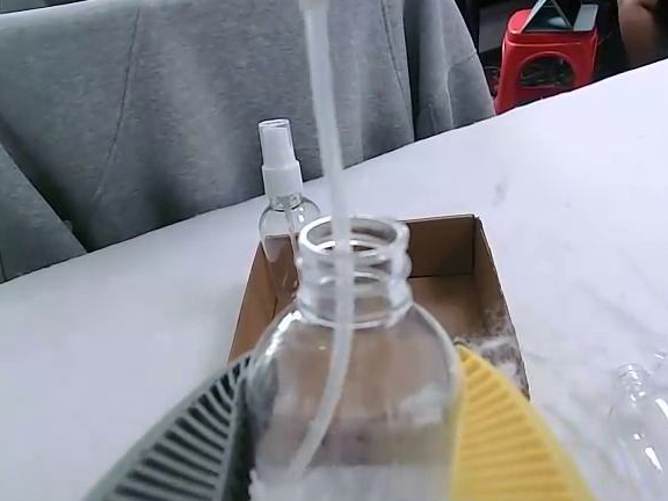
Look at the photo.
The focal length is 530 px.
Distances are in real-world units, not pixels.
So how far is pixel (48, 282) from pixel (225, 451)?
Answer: 40.6cm
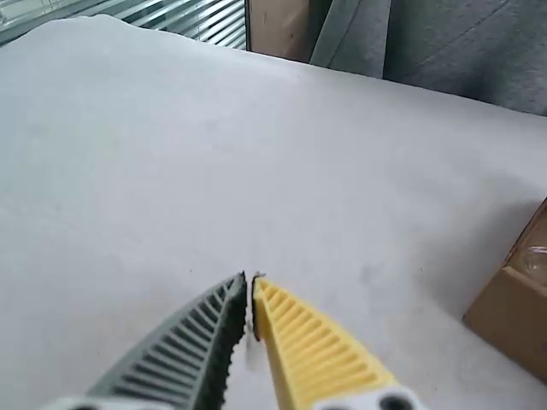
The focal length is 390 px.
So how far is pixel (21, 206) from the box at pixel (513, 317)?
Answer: 27.1cm
